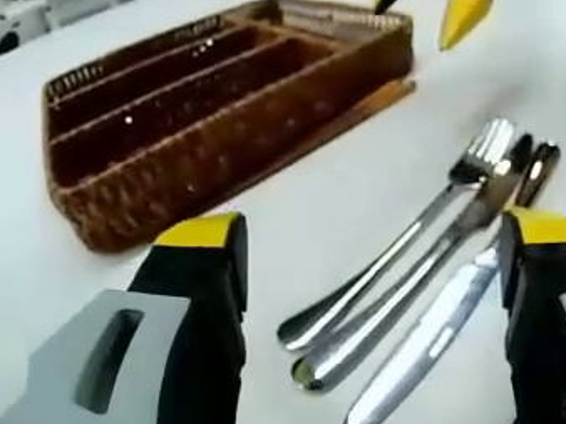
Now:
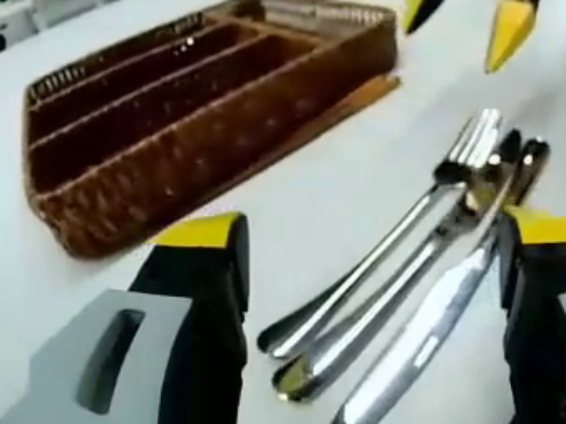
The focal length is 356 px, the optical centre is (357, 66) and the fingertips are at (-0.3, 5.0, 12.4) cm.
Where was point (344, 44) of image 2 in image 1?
[362, 49]
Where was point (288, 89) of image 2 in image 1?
[307, 91]
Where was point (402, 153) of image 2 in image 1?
[417, 155]
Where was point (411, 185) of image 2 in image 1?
[427, 185]
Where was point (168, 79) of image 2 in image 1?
[189, 79]
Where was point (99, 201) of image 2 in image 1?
[122, 197]
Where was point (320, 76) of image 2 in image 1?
[338, 79]
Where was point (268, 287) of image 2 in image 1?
[284, 282]
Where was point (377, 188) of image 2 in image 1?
[394, 188]
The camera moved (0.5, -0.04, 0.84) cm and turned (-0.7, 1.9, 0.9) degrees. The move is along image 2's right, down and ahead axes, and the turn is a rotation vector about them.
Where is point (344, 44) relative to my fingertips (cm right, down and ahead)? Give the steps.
In image 1: (362, 49)
Lens distortion: small
Without the rotation = (362, 49) rotated by (0.7, -1.9, -0.9) degrees = (350, 45)
Parallax in x = 350 - 344 = 6 px, too small to triangulate
Estimated depth: about 29.2 cm
Right of the camera = (x - centre x) * depth / focal length = (344 - 357) * 29.2 / 356 = -1.1 cm
Down from the camera = (y - centre y) * depth / focal length = (44 - 66) * 29.2 / 356 = -1.8 cm
Offset = (right, down, depth) - fingertips = (-1.1, -1.8, 29.2) - (-0.3, 5.0, 12.4) = (-0.8, -6.8, 16.8) cm
Between the fingers? no
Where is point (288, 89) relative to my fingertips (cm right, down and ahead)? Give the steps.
In image 1: (307, 91)
Lens distortion: small
Without the rotation = (307, 91) rotated by (0.7, -1.9, -0.9) degrees = (295, 88)
Parallax in x = 295 - 288 = 7 px, too small to triangulate
Estimated depth: about 25.2 cm
Right of the camera = (x - centre x) * depth / focal length = (288 - 357) * 25.2 / 356 = -4.9 cm
Down from the camera = (y - centre y) * depth / focal length = (89 - 66) * 25.2 / 356 = 1.6 cm
Offset = (right, down, depth) - fingertips = (-4.9, 1.6, 25.2) - (-0.3, 5.0, 12.4) = (-4.6, -3.4, 12.8) cm
Between the fingers? no
